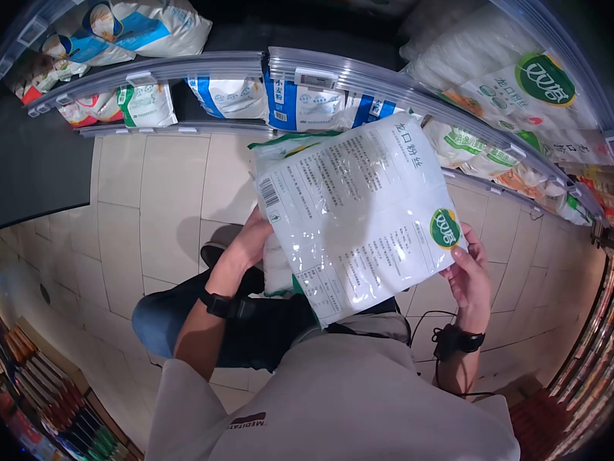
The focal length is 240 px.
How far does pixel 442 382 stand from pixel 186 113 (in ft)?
3.120

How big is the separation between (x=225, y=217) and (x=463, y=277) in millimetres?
749

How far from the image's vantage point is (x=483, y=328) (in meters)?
0.302

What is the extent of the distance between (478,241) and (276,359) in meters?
0.480

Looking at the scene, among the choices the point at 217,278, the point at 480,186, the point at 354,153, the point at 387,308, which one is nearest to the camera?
the point at 354,153

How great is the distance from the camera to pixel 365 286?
0.312 meters

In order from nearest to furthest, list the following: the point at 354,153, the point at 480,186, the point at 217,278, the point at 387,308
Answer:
1. the point at 354,153
2. the point at 217,278
3. the point at 387,308
4. the point at 480,186

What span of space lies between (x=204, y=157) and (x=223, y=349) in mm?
637

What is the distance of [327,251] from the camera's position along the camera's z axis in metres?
0.311

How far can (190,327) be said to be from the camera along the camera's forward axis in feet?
1.127

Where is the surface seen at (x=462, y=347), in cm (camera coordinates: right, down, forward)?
(27.6, 20.9, 31.5)

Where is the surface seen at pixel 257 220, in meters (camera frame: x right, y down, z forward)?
(-0.085, -0.017, 0.400)

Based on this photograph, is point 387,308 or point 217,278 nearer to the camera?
point 217,278

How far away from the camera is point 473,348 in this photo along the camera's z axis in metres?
0.306

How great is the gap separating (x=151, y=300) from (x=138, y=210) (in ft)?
1.896

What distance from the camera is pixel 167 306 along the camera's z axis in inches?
14.95

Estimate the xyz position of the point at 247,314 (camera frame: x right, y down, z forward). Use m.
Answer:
(-0.108, 0.151, 0.398)

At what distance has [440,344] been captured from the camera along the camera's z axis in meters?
0.336

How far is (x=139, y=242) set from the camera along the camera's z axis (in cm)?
80.1

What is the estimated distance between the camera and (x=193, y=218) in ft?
2.626

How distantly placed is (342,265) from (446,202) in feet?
0.594

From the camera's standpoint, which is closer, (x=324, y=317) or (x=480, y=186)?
(x=324, y=317)

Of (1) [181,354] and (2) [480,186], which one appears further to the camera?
(2) [480,186]
